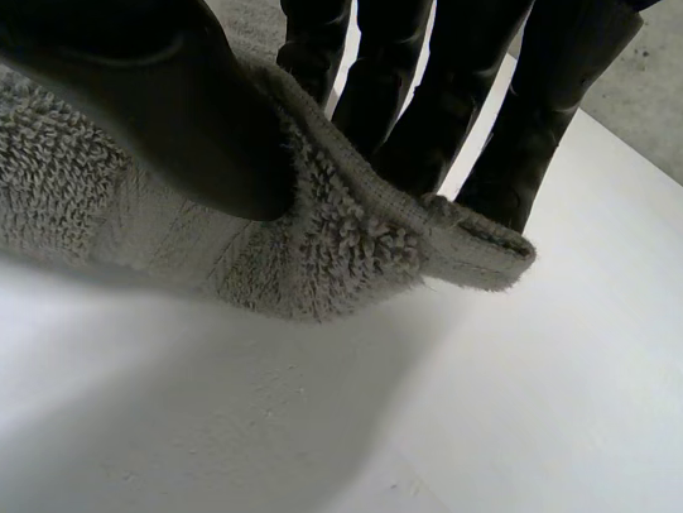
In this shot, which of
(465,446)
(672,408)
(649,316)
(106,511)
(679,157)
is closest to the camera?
(106,511)

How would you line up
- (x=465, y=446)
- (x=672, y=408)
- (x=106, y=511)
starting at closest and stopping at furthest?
(x=106, y=511), (x=465, y=446), (x=672, y=408)

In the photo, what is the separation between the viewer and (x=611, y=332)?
0.257m

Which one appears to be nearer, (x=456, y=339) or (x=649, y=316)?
(x=456, y=339)

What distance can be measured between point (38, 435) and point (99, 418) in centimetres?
1.4

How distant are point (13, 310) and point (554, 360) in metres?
0.207

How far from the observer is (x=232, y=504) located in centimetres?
12.5

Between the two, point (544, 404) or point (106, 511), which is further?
point (544, 404)

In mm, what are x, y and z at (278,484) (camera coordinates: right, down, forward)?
(-17, 62, 133)

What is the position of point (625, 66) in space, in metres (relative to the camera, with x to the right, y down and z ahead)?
(0.306, -0.205, 0.545)

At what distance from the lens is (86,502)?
0.113 m

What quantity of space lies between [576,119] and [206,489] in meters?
0.541

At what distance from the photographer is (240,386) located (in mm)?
146

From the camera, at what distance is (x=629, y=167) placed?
0.499 m

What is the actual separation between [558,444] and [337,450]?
0.094 meters

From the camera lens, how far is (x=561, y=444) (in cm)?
19.0

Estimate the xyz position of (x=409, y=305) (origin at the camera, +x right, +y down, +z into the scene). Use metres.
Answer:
(0.028, 0.020, 0.204)

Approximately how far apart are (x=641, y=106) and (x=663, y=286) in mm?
304

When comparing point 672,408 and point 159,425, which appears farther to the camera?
point 672,408

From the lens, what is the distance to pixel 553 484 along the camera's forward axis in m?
0.176

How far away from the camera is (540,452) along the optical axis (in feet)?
0.599

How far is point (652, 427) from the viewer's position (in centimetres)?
22.0

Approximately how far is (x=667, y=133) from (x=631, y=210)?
192 millimetres
